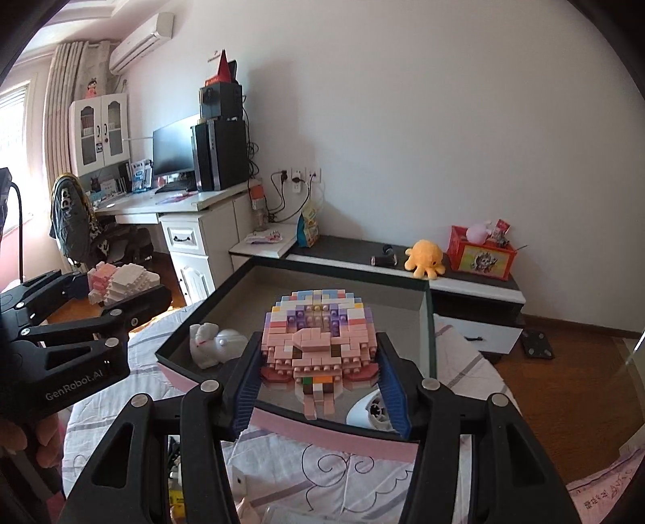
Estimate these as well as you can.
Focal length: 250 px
Q1. Could you estimate how far the surface at (157,324) is from the camera in cm? Don't use digits.
A1. thirty-four centimetres

Q2. Looking at this photo, what's the depth of the surface at (298,172) in cm? Don't use digits.
A2. one hundred thirty-two centimetres

Q3. Tell me how far into the scene the surface at (244,136) sits, measured from the camera. Report lengths in cm. Don't use digits.
A3. one hundred nineteen centimetres

